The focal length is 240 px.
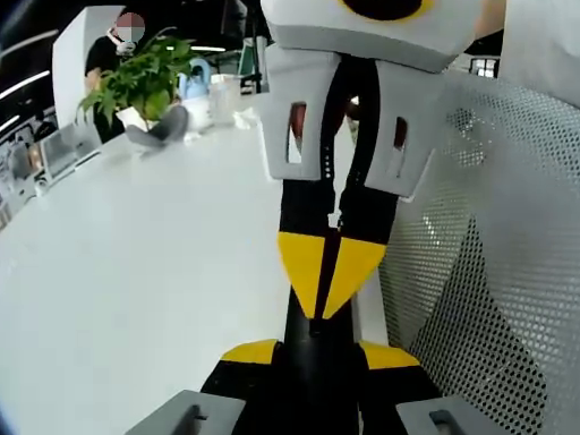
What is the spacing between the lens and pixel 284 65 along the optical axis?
8.9cm

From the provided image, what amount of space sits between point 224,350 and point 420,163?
14.7cm

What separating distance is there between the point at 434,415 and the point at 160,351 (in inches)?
6.12

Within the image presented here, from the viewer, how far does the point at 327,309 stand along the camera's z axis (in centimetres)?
11.2

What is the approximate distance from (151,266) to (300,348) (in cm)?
15.7

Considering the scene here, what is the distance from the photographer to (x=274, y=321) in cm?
14.3

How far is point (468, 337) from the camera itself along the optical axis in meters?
0.11

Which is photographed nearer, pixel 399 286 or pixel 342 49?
pixel 342 49

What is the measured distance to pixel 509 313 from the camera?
88 mm

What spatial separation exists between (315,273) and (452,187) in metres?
0.13

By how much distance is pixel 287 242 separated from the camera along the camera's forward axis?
4.16 inches

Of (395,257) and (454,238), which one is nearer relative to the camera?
(454,238)

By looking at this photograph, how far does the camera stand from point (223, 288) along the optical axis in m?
0.17

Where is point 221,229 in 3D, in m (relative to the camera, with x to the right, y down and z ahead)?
(-0.067, 0.011, 0.227)

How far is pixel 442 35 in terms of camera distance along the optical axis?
0.06 meters

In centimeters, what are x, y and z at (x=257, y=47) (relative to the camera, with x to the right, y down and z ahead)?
(-28.6, -125.7, 144.3)

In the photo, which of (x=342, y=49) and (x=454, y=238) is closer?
(x=342, y=49)

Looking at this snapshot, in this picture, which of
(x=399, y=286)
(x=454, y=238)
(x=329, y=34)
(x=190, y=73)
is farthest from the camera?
(x=190, y=73)

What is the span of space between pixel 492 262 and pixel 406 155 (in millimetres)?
97

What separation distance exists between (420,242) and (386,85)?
132 mm

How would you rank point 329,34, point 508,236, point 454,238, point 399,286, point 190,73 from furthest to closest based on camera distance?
point 190,73, point 399,286, point 454,238, point 508,236, point 329,34

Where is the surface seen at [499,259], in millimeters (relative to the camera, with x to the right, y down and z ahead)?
(129, 26, 106)

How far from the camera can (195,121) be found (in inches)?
21.98
